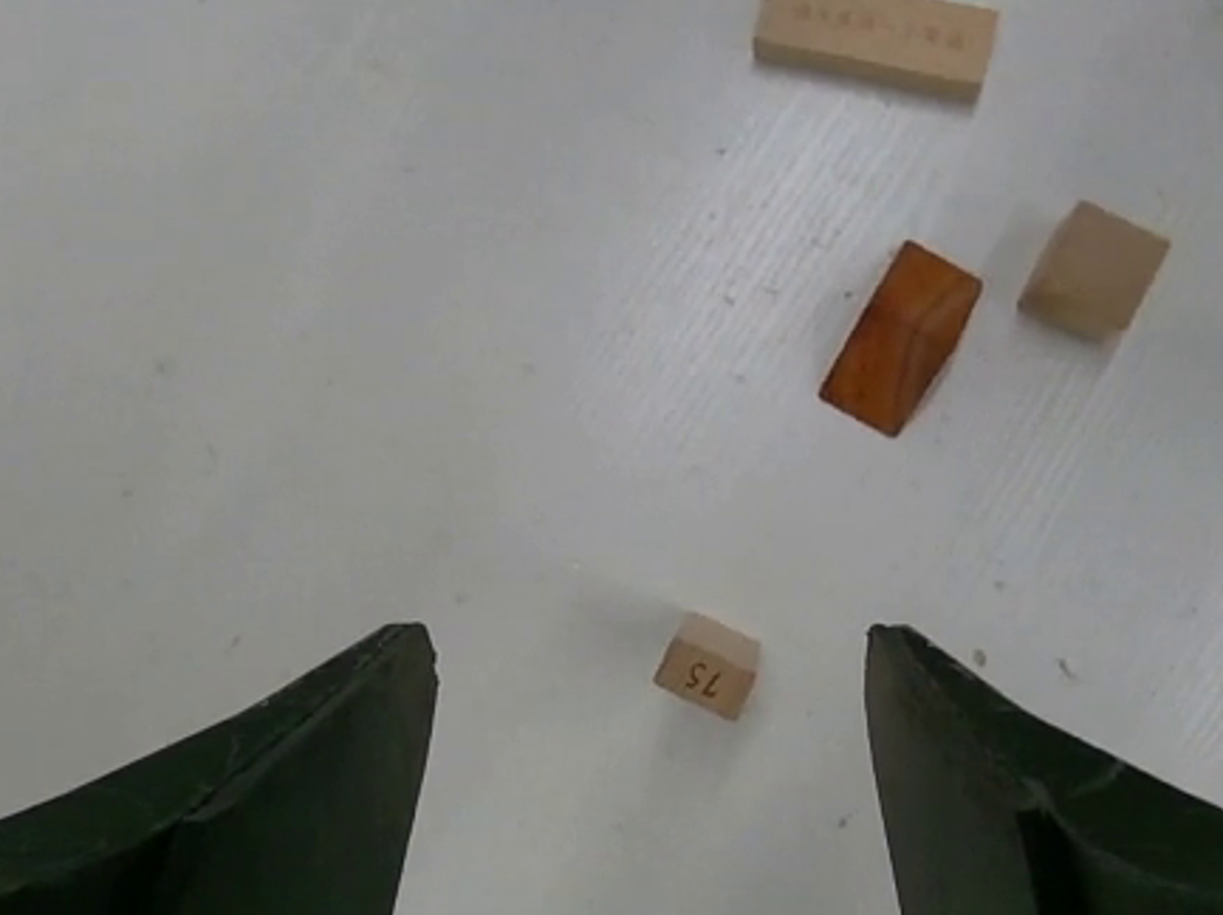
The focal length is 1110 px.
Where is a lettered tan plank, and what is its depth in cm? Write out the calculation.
Position in the image: (916, 43)
Edge pixels: (762, 12), (989, 57)
Apparent size = √((989 − 762)² + (57 − 12)²) = 231 px
Actual size ≈ 7.3 cm
Distance from the camera = focal length × actual size / apparent size = 1110 × 7.3 / 231 = 35.1 cm
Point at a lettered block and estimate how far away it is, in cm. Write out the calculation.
Position in the image: (710, 665)
Edge pixels: (669, 644), (753, 685)
Apparent size = √((753 − 669)² + (685 − 644)²) = 93 px
Actual size ≈ 2.5 cm
Distance from the camera = focal length × actual size / apparent size = 1110 × 2.5 / 93 = 29.8 cm
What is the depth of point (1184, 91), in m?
0.354
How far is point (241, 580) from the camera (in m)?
0.379
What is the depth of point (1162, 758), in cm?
35.7
